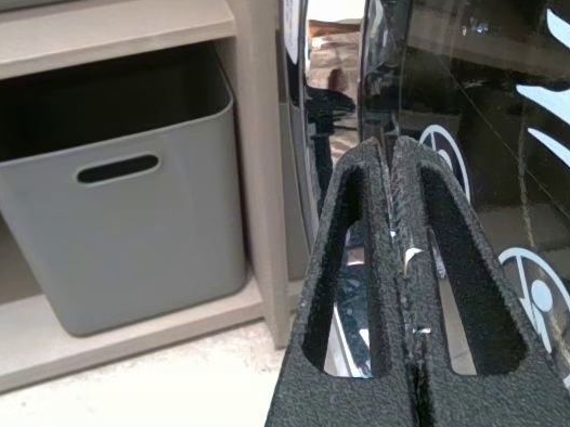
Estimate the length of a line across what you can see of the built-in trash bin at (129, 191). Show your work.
Actual size ≈ 23.1 cm
Edge pixels: (4, 215), (236, 171)
Apparent size = √((236 − 4)² + (215 − 171)²) = 236 px
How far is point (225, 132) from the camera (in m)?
0.702
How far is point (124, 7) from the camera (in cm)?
62.4
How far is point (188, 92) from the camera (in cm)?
87.8
